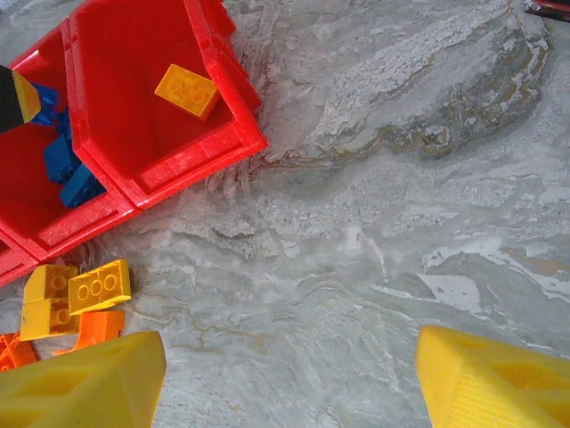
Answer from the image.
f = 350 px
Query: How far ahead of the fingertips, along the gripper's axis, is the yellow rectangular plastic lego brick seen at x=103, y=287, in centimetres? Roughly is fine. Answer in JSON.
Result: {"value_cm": 17}
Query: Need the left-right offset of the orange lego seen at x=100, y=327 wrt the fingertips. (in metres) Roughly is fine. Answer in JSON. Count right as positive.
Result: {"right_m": -0.16}
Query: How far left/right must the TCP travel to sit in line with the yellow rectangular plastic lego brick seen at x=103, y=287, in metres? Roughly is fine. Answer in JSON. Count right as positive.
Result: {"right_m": -0.16}
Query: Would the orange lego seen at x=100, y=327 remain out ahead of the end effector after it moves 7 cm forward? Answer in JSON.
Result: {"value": true}
